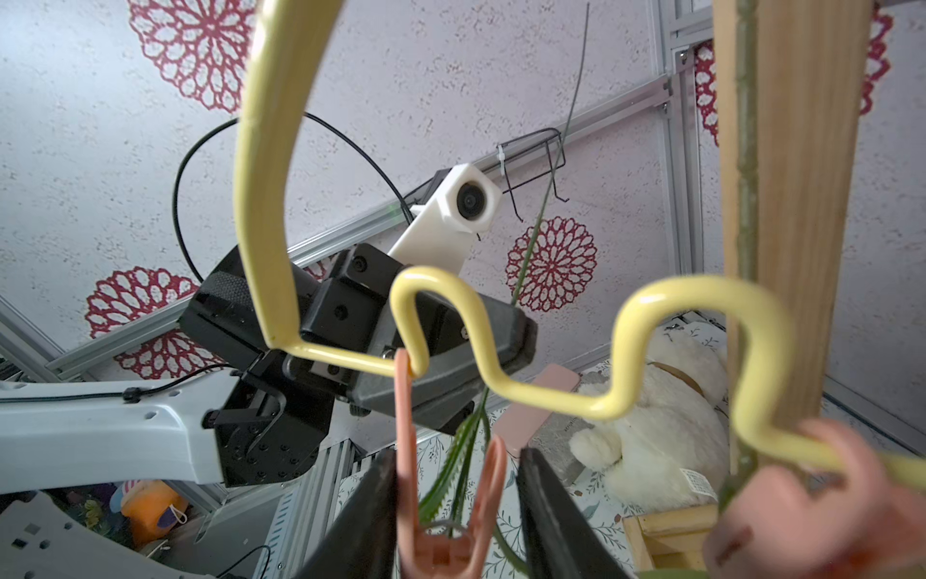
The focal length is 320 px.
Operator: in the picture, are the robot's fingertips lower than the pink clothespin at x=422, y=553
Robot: No
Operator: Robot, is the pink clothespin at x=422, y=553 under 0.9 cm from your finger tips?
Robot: No
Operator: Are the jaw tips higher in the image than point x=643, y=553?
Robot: Yes
